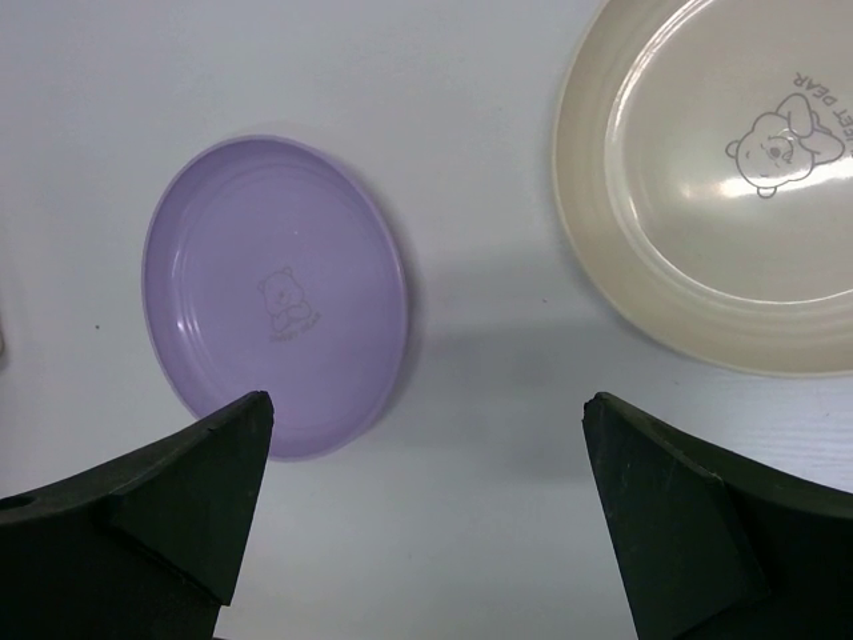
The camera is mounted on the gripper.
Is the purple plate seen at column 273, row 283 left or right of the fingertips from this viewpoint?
Left
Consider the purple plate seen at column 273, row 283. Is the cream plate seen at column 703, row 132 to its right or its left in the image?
Right
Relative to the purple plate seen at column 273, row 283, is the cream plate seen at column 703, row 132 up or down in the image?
Up
